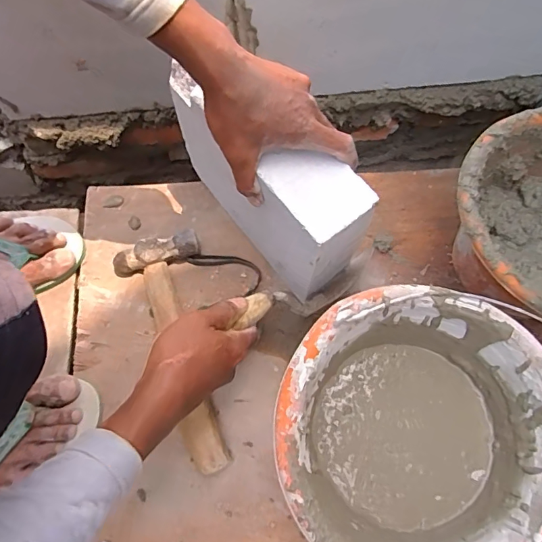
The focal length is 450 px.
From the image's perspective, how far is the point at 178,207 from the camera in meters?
0.628

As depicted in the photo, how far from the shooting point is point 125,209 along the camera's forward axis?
626 mm

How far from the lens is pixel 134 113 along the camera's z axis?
0.660 meters

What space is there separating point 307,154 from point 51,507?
0.344 m

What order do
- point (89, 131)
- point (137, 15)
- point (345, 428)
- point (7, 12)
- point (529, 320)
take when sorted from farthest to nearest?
point (89, 131) → point (7, 12) → point (345, 428) → point (529, 320) → point (137, 15)

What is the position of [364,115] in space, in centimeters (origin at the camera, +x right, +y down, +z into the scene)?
(14.7, -24.4, 70.6)

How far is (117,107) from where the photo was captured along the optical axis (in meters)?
0.649

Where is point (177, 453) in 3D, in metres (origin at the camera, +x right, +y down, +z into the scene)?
(-0.107, 0.208, 0.513)

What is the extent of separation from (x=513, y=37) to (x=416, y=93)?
14.1 centimetres

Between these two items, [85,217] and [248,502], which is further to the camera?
[85,217]

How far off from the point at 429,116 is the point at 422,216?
187mm

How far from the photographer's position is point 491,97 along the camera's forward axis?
697 mm

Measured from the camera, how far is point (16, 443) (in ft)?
1.565

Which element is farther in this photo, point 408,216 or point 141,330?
point 408,216

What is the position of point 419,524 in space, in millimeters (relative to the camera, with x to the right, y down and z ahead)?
(140, 240, 426)

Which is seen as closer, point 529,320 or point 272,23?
point 529,320

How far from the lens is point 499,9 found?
1.918ft

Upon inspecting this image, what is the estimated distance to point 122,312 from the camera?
0.571m

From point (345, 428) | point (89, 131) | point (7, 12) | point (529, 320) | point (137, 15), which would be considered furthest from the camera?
point (89, 131)

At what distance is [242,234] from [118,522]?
14.40 inches

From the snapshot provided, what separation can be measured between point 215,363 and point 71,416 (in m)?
0.215

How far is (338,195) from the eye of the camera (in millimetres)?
412

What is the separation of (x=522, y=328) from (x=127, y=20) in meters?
0.424
